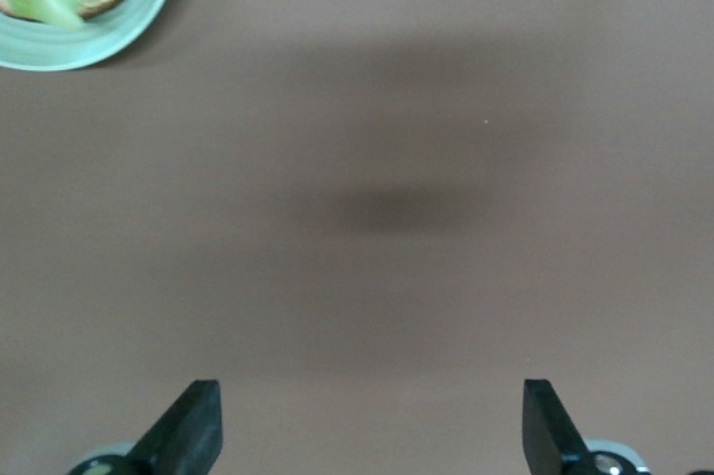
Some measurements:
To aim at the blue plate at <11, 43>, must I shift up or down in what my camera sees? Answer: Up
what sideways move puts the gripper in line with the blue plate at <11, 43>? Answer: Left 236 millimetres
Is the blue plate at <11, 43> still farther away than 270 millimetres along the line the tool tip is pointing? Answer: No
